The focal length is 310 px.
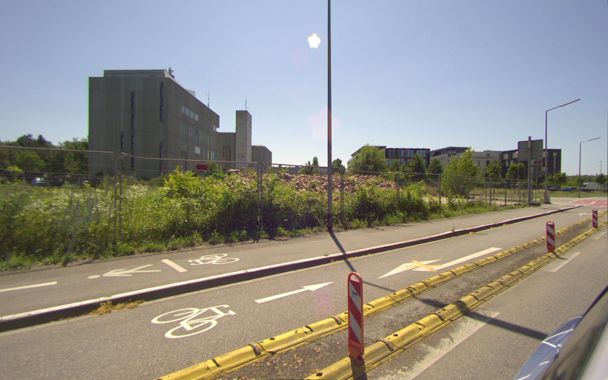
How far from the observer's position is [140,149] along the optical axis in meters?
68.6

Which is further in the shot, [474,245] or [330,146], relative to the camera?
[330,146]

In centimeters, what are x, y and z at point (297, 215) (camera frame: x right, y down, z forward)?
(-7, 84, 956)

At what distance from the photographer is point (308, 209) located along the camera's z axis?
10.1 meters

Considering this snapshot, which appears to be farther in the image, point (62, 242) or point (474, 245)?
point (474, 245)

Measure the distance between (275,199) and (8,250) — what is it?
19.5 feet

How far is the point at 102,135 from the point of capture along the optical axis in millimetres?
68795

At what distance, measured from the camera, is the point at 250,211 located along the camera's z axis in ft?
28.1

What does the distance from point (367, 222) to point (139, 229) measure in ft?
24.0

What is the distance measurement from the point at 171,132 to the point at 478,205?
6601cm

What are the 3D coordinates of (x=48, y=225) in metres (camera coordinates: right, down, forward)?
(-4.83, 0.73, 6.04)

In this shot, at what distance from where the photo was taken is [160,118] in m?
68.3

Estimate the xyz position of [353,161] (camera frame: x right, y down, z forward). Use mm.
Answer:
(10339, -4645, 60930)

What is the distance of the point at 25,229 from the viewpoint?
18.9 feet

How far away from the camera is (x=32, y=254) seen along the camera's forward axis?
557cm

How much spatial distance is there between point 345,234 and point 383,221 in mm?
2942

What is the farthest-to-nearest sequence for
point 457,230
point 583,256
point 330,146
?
point 457,230
point 330,146
point 583,256

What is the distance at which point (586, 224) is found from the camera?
13.3 metres

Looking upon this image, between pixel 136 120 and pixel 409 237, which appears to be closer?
pixel 409 237

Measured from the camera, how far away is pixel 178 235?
7.30m

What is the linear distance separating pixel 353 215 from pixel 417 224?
8.13 ft

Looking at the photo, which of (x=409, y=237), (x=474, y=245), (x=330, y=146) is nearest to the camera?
(x=474, y=245)

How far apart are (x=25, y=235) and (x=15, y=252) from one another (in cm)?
31
